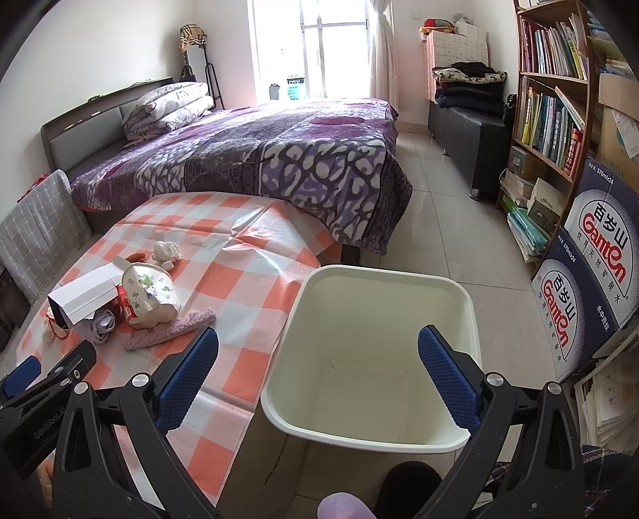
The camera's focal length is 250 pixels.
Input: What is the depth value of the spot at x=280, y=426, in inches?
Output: The depth of the spot at x=280, y=426 is 7.2 inches.
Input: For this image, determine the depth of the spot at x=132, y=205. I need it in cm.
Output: The camera is separated from the spot at x=132, y=205 by 73.0 centimetres.
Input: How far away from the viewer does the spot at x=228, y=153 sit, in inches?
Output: The spot at x=228, y=153 is at a depth of 22.2 inches.
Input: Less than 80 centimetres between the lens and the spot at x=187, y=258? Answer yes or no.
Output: Yes
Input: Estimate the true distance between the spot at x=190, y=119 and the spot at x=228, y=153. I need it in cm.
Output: The spot at x=190, y=119 and the spot at x=228, y=153 sit about 148.8 centimetres from each other.
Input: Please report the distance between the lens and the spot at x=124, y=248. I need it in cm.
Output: From the lens, the spot at x=124, y=248 is about 42.1 centimetres away.
